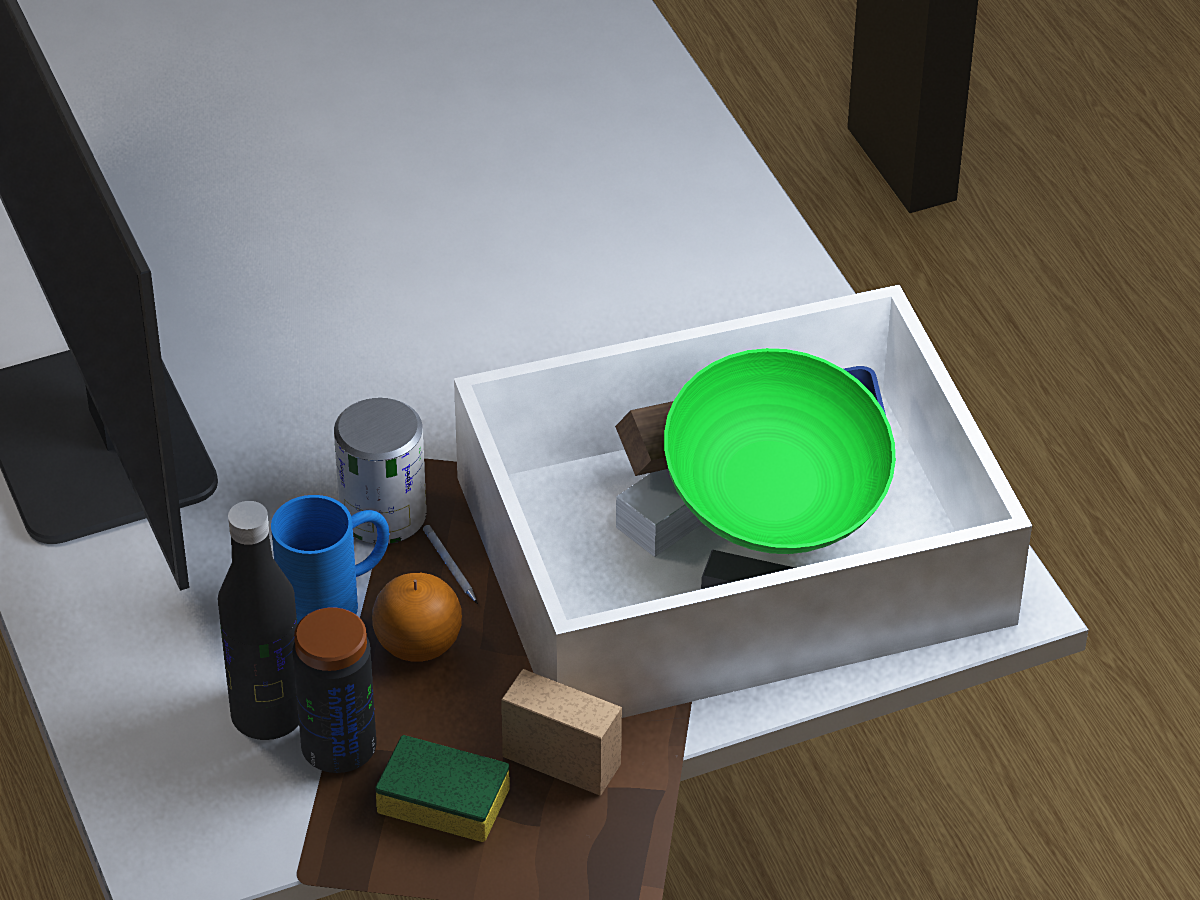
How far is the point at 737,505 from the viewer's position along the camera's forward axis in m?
2.775

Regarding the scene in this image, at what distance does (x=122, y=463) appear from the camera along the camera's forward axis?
2.789m

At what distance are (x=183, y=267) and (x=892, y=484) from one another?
69.5 centimetres

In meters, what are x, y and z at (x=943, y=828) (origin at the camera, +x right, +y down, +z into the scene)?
(0.364, 0.401, 3.555)

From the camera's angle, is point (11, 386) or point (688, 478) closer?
point (688, 478)

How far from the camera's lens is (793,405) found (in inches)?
110.84

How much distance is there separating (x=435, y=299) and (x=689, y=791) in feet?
2.513

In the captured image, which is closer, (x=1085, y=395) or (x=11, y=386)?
(x=11, y=386)

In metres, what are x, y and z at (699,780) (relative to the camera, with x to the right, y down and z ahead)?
(0.107, 0.355, 3.599)

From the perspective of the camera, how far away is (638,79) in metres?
3.290

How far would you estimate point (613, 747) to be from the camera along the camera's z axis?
2.646 m

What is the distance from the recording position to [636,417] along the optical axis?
281.6 cm

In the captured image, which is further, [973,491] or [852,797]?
[852,797]

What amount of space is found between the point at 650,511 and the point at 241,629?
1.297ft

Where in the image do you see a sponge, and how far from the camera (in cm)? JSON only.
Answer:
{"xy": [442, 788], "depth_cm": 262.3}

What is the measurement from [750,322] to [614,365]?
12.4cm

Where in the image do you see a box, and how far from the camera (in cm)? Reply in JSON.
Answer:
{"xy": [561, 731], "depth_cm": 262.6}

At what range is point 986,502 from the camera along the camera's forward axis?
2.764 m

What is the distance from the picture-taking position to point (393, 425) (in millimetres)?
2794
